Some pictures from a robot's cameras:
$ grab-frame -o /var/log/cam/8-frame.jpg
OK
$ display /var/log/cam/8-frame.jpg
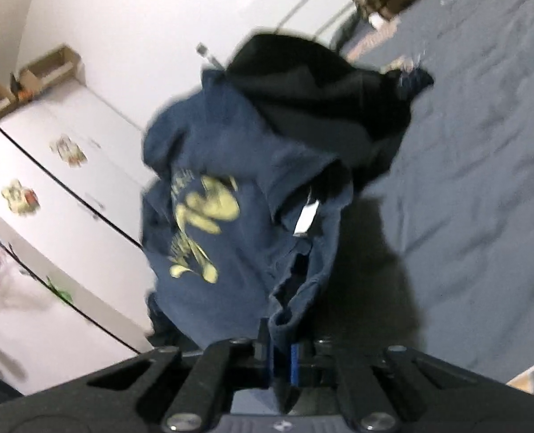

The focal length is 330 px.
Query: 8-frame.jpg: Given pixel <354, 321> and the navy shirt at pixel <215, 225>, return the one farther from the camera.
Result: The navy shirt at pixel <215, 225>.
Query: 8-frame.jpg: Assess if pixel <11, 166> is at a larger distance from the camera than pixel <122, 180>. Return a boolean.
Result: False
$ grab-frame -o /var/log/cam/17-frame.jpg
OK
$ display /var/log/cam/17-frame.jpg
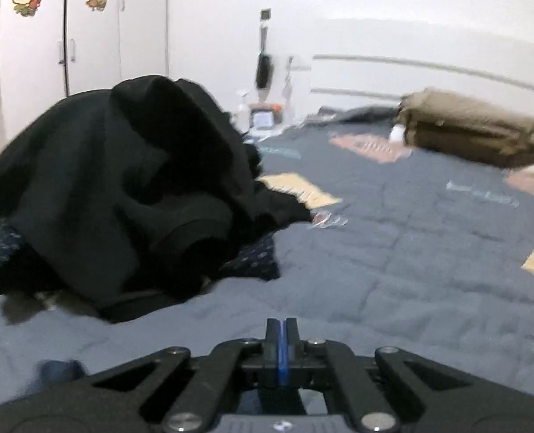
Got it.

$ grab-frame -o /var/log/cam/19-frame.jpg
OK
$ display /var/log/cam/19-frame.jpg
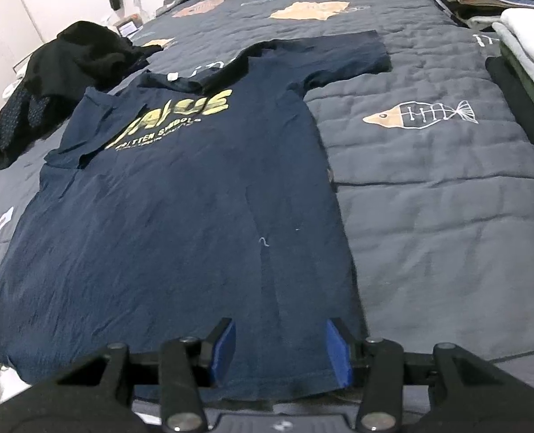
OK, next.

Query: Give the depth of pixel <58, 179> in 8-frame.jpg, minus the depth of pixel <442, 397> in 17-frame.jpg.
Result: 1.64 metres.
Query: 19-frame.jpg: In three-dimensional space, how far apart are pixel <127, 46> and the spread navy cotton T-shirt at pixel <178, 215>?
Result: 0.78 metres.
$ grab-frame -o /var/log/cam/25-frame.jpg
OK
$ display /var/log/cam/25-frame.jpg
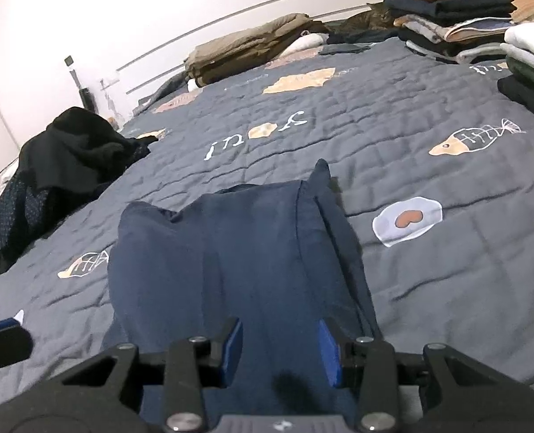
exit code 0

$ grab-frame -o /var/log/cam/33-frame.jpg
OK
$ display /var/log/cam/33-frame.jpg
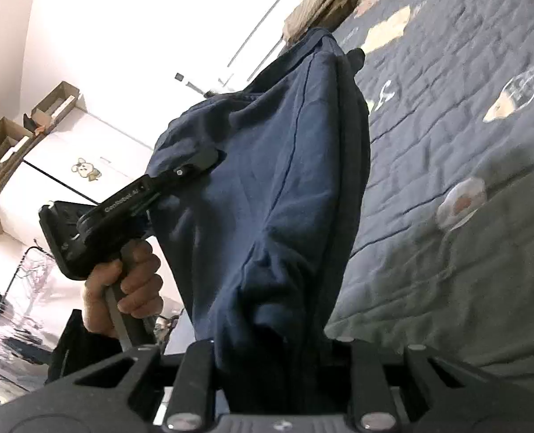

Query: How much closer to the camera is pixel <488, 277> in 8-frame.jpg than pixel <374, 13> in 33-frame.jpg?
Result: 0.83 metres.
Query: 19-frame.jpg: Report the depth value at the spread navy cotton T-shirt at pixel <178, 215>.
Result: 0.33 metres.
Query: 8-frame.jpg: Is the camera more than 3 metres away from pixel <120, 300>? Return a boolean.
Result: False
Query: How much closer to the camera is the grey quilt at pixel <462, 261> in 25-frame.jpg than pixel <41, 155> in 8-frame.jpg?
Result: 1.46 metres.
